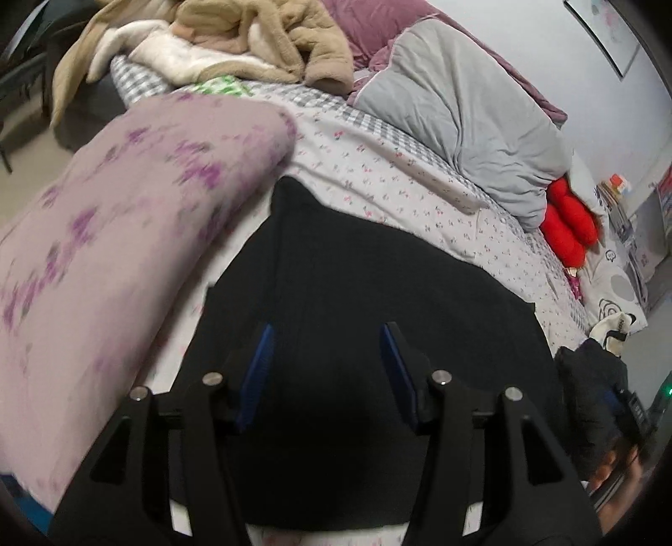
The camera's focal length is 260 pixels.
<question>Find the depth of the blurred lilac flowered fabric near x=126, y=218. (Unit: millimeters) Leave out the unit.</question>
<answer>160</answer>
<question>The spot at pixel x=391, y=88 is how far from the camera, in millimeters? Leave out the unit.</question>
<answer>521</answer>
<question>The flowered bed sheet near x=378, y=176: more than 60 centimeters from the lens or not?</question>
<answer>No.</answer>
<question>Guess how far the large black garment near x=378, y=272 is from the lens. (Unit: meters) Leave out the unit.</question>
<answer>0.29</answer>
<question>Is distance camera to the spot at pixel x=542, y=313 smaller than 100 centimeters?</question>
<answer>Yes.</answer>
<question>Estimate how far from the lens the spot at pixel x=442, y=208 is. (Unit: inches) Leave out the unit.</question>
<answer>17</answer>
